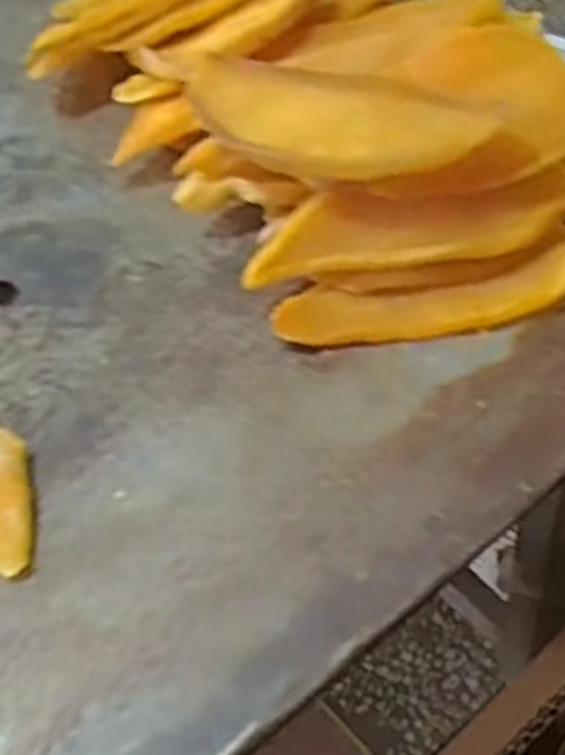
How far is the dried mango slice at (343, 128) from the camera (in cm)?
39.6
